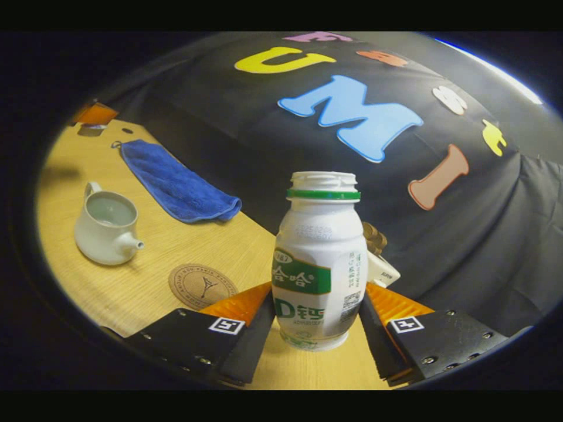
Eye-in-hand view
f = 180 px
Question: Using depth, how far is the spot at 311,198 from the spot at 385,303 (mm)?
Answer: 90 mm

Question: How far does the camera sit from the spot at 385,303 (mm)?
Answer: 84 mm

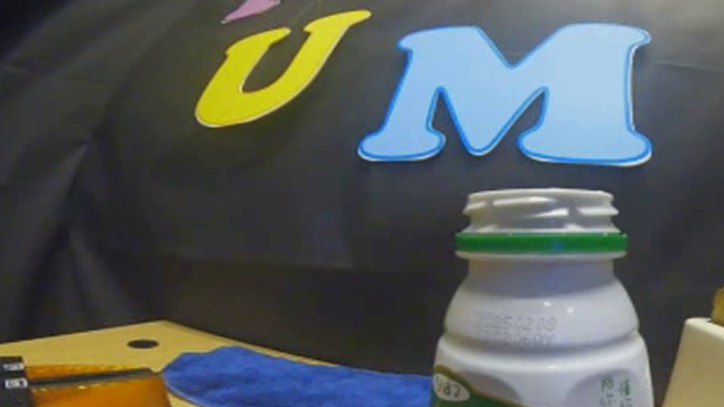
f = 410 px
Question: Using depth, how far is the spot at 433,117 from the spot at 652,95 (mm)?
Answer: 275 mm

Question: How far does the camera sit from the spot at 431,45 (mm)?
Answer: 526 mm

